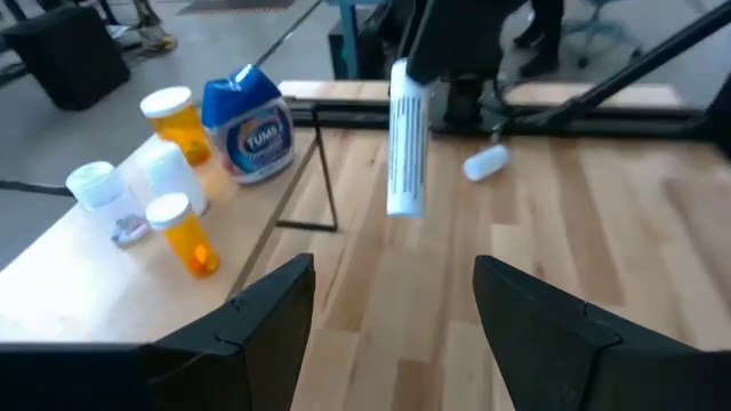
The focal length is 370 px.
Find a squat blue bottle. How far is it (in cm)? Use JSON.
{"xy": [248, 127], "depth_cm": 29.9}
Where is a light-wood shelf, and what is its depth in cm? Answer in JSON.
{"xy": [80, 257], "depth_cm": 29.0}
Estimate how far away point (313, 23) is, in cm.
380.9
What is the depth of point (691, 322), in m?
0.356
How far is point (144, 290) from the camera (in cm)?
26.1
